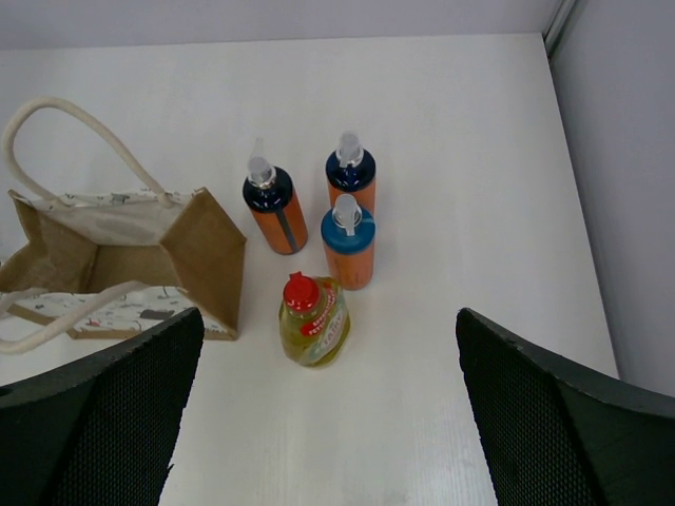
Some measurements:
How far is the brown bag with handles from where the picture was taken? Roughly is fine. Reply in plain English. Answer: That's 0.56 m.
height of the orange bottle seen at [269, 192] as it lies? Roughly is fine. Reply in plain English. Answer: Its top is 0.18 m up.
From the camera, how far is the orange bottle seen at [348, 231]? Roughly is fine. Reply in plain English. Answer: Approximately 0.38 m.
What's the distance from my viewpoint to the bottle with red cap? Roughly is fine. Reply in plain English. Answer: I'd say 0.35 m.
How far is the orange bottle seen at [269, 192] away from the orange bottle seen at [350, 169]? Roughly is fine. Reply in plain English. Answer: About 0.09 m apart.
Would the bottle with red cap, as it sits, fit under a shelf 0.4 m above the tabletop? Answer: Yes
